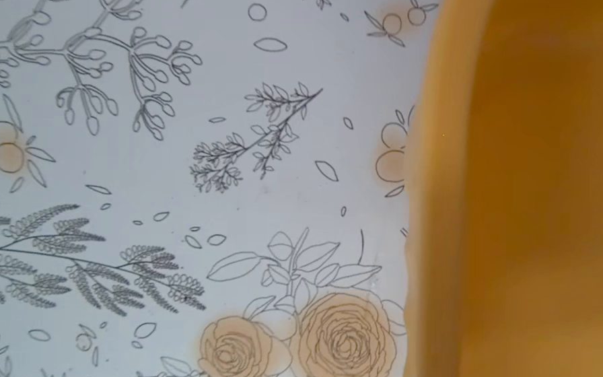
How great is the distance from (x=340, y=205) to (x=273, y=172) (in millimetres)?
27

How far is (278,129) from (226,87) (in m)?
0.023

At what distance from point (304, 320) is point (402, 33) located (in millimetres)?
104

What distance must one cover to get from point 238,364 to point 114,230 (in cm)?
6.5

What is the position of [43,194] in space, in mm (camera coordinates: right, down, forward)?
(-90, 4, 199)

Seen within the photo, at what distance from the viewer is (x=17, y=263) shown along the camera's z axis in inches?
7.93

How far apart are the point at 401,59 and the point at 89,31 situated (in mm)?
112

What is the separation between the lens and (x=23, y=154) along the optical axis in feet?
0.661

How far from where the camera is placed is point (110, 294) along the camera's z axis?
0.630 feet

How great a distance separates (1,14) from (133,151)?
0.062 meters

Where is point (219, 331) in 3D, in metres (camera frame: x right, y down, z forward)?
(-0.029, 0.051, 0.181)

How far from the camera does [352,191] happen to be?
0.169 metres

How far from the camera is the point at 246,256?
179mm

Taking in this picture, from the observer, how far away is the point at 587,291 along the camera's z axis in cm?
12.5

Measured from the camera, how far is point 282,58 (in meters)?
0.177

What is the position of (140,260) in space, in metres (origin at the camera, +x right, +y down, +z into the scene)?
(-0.056, 0.026, 0.189)

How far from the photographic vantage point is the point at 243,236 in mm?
179

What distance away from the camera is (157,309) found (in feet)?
0.614
